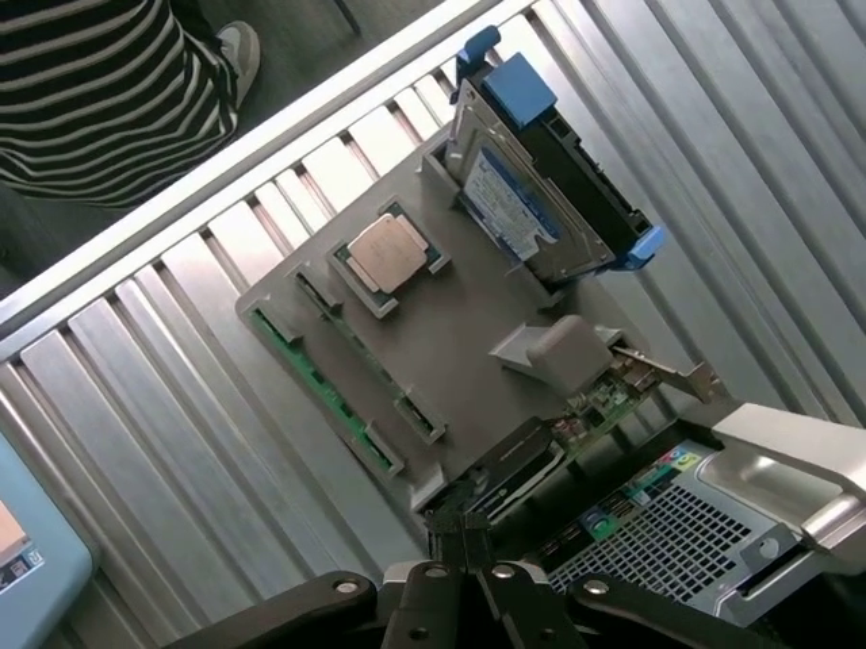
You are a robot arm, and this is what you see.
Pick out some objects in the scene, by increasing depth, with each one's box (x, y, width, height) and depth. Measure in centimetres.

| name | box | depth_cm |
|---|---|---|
| green expansion card | [493, 372, 154, 151] | 30.7 |
| light blue plastic tray | [0, 434, 95, 215] | 33.7 |
| green expansion card | [253, 310, 141, 162] | 35.1 |

